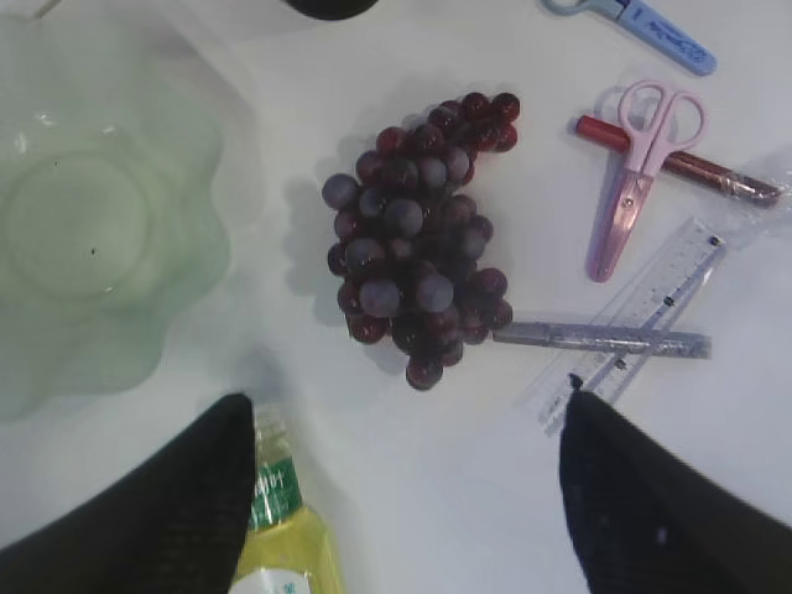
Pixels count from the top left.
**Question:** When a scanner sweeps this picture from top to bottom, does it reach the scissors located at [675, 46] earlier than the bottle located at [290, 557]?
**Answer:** yes

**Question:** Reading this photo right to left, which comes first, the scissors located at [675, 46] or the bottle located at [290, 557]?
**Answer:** the scissors

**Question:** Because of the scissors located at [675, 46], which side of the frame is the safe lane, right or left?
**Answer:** left

